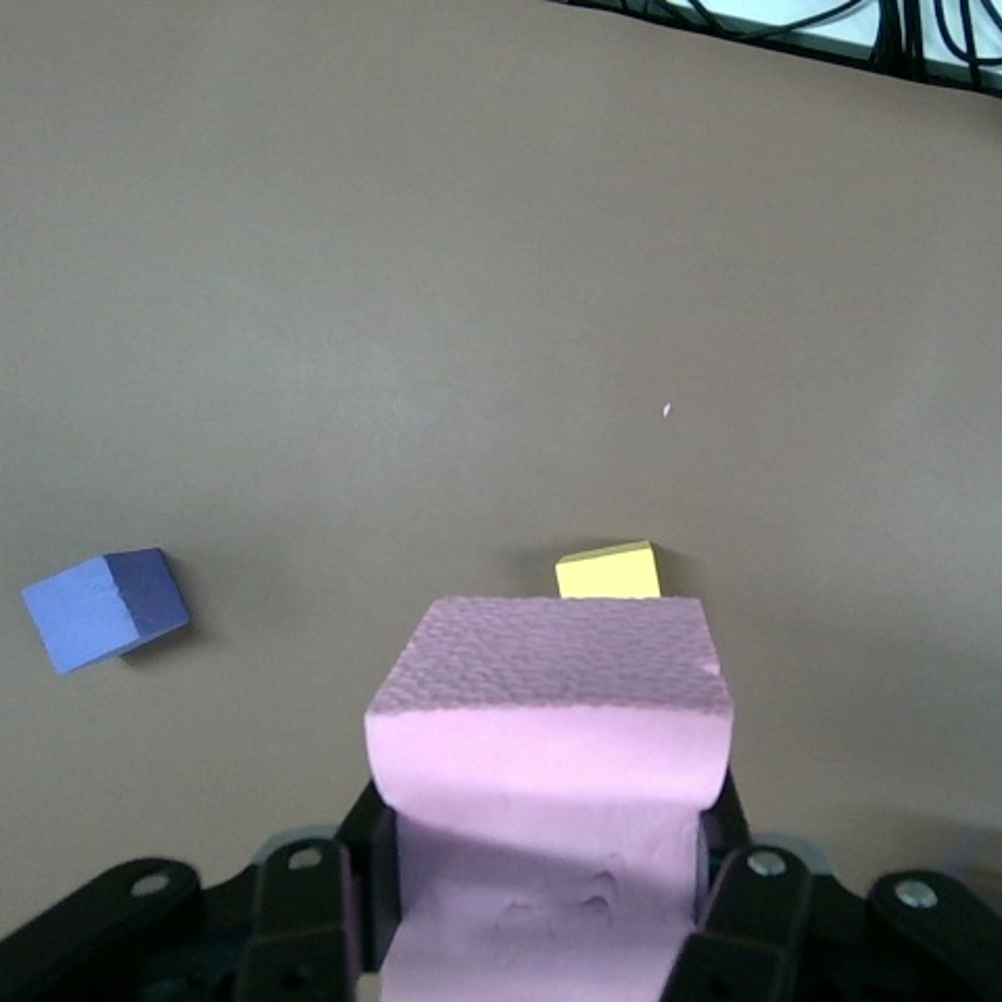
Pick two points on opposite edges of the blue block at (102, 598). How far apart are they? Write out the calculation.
Actual size ≈ 6.1 cm
Edges: (87, 563), (125, 651)
Size in pixels = √((125 − 87)² + (651 − 563)²) = 96 px
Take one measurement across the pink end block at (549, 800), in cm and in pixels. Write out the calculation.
Actual size ≈ 5.4 cm
Edges: (387, 800), (712, 800)
Size in pixels = 712 − 387 = 325 px
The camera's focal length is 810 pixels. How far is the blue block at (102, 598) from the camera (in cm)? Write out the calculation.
Distance from the camera = focal length × actual size ÷ size in pixels = 810 × 6.1 ÷ 96 = 51.5 cm
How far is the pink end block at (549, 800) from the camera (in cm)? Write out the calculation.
Distance from the camera = focal length × actual size ÷ size in pixels = 810 × 5.4 ÷ 325 = 13.5 cm
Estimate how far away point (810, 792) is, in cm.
55.9
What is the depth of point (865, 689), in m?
0.56
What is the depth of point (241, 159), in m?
0.56
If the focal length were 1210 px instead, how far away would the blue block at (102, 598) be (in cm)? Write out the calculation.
Distance from the camera = focal length × actual size ÷ size in pixels = 1210 × 6.1 ÷ 96 = 76.9 cm
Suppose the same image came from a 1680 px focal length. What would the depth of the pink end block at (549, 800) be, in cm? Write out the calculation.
Distance from the camera = focal length × actual size ÷ size in pixels = 1680 × 5.4 ÷ 325 = 27.9 cm
